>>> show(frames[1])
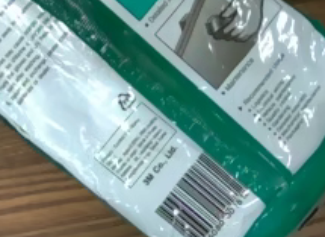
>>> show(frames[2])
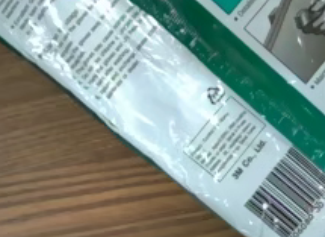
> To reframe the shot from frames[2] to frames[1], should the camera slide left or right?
right
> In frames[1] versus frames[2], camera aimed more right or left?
right
